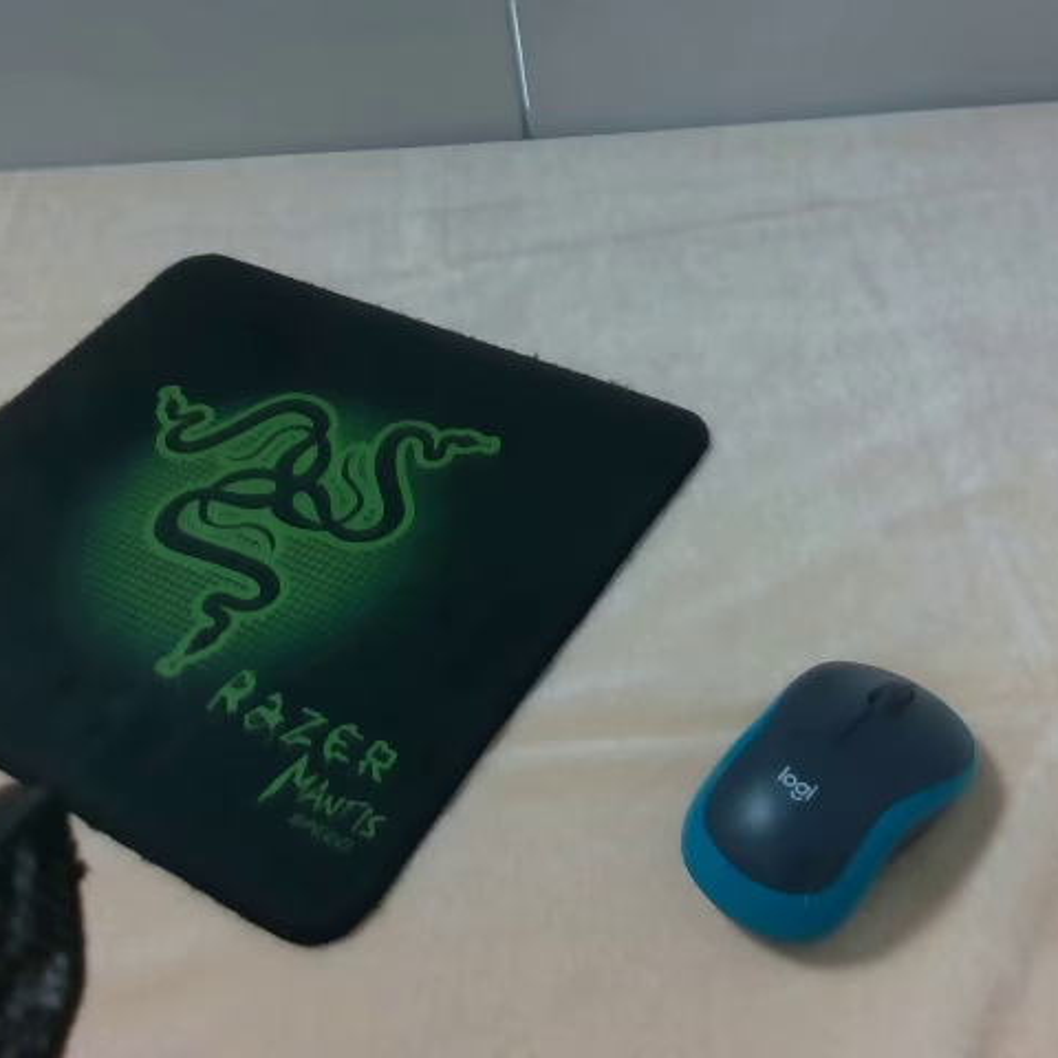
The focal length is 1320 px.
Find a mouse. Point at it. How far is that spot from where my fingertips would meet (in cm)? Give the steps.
Where the fingertips would meet: at (588, 876), depth ≈ 12.0 cm
Mouse: at (832, 801), depth ≈ 36.6 cm
Forward = object depth - fingertip depth = 36.6 - 12.0 = 24.6 cm
Right of the fingertips ≈ 7.6 cm
Down from the fingertips ≈ 4.2 cm
Distance = sqrt(forward^2 + right^2 + down^2) = sqrt(24.6^2 + 7.6^2 + 4.2^2) = 26.1 cm
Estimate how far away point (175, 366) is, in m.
0.59
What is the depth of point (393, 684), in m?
0.46
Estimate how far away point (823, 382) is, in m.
0.54
